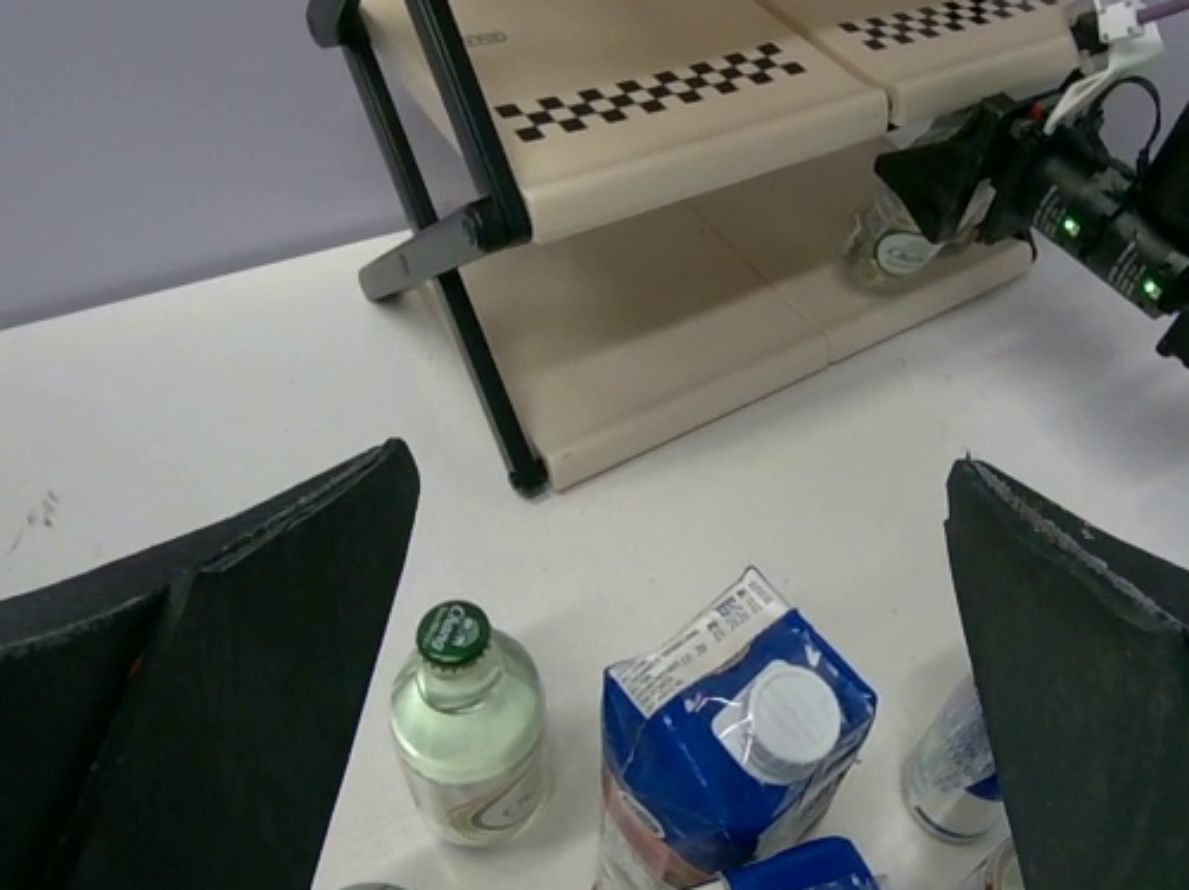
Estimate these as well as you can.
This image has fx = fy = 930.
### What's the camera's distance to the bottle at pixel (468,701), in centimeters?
Looks like 35.9 cm.

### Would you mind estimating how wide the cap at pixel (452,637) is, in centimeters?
About 2.7 cm, judging by the image.

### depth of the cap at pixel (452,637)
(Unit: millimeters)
Its depth is about 345 mm.

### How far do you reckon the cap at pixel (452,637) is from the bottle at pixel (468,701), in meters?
About 0.032 m, straight-line.

